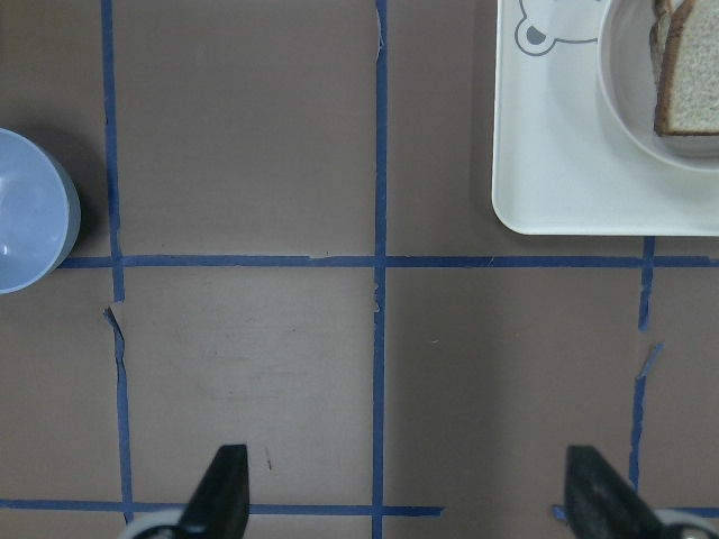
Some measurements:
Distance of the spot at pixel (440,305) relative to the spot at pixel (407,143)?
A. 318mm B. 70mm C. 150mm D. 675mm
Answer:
C
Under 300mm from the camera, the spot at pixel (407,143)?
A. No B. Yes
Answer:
A
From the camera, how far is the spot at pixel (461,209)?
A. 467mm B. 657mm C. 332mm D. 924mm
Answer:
A
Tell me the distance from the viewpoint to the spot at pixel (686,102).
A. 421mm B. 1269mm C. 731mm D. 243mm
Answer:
A
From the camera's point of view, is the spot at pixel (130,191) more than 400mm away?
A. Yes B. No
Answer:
A
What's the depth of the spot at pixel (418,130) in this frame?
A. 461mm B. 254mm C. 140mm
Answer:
A
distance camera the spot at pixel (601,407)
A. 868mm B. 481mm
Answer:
B
